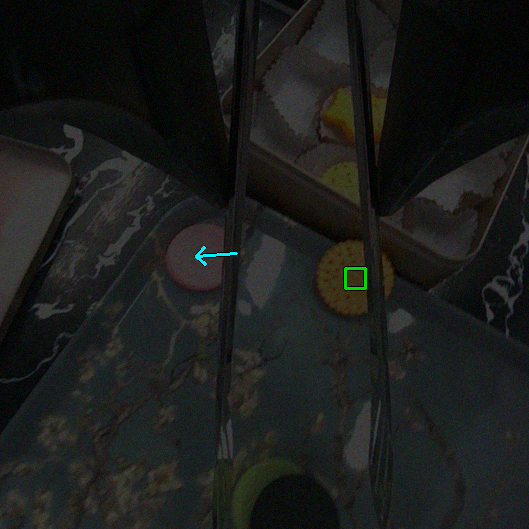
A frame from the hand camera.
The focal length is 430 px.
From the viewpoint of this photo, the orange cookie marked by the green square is 27 cm away.
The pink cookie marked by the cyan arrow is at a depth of 27 cm.
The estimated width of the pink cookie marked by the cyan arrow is 4 cm.
